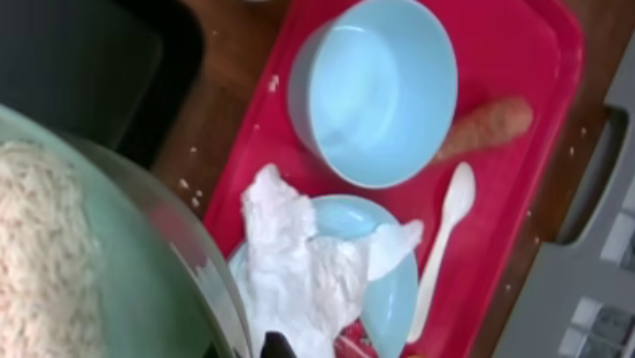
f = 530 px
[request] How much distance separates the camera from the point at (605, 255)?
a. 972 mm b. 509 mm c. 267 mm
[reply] b
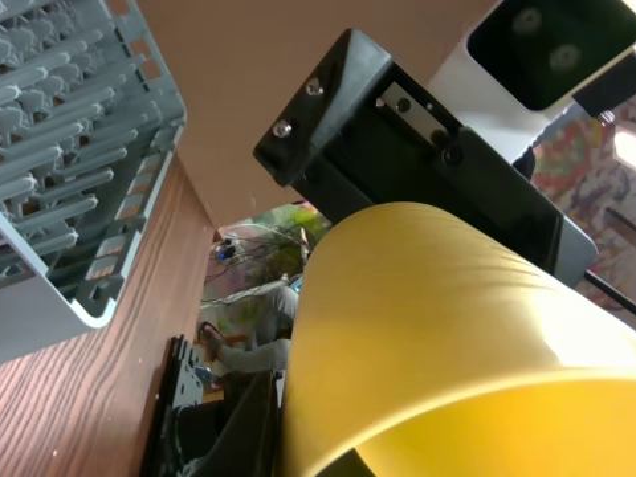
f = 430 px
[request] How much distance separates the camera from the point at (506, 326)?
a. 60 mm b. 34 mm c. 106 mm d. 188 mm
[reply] a
